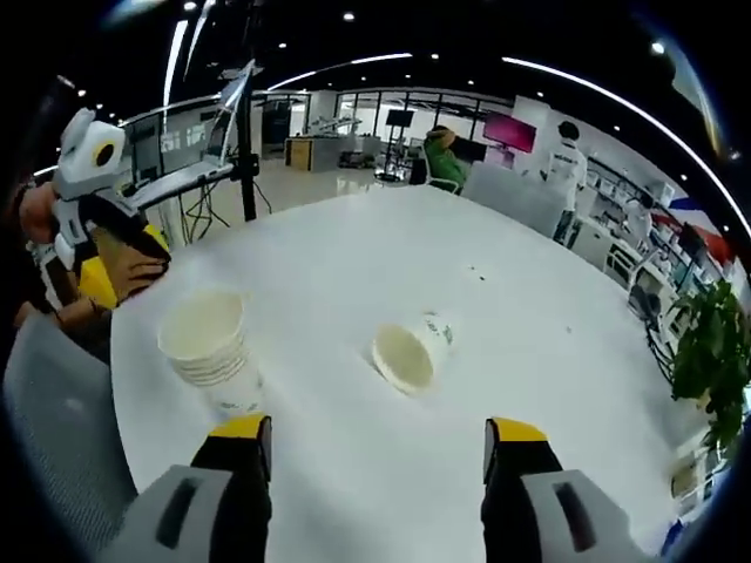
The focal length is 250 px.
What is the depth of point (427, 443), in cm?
19.8
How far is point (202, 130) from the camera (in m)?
3.31
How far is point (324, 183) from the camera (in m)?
3.54
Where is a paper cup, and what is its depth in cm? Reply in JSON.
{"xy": [411, 351], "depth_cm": 22.2}
